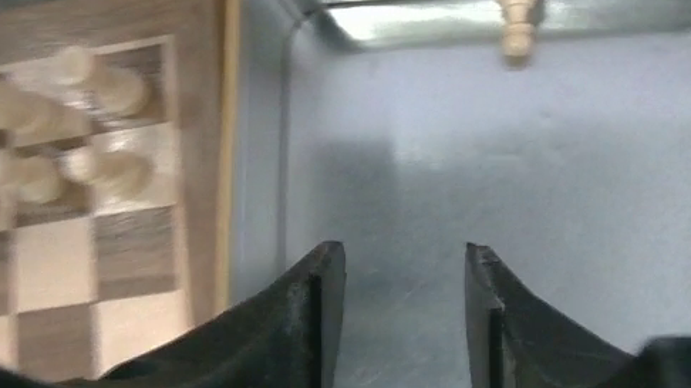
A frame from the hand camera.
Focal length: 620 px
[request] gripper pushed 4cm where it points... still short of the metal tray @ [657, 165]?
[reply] Yep
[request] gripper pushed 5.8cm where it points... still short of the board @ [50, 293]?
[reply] Nope
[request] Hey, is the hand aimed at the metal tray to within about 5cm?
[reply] Nope
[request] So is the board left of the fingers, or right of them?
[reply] Left
